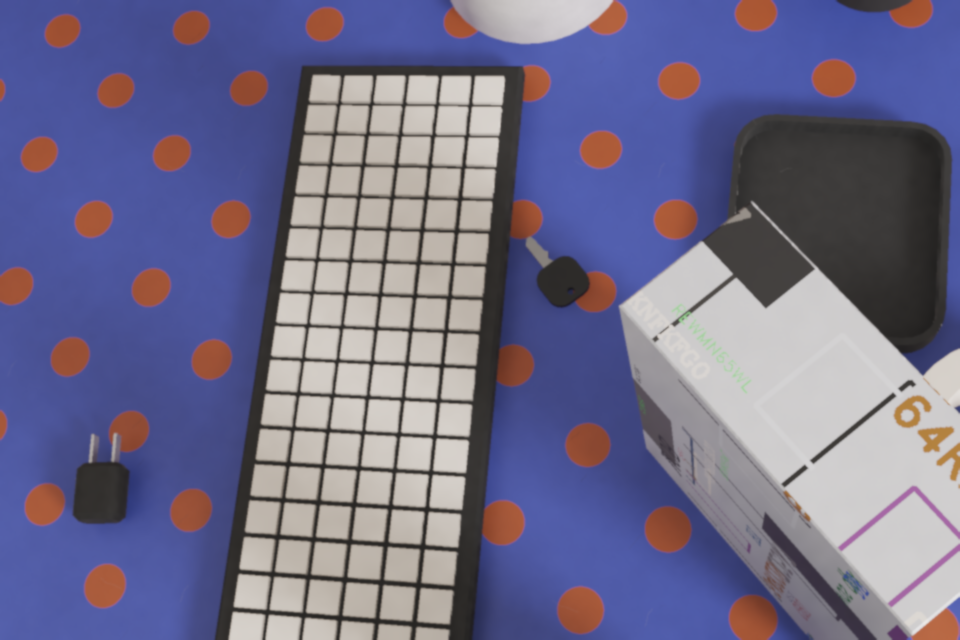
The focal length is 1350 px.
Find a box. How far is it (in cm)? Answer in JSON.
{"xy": [799, 433], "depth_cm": 45.8}
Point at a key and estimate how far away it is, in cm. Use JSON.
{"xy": [559, 276], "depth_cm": 72.4}
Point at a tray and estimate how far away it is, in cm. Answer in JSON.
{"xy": [858, 210], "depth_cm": 70.9}
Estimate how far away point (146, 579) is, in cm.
71.0
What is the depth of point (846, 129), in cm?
71.9
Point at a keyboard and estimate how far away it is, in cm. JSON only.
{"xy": [377, 359], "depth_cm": 71.1}
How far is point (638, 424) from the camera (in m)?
0.694
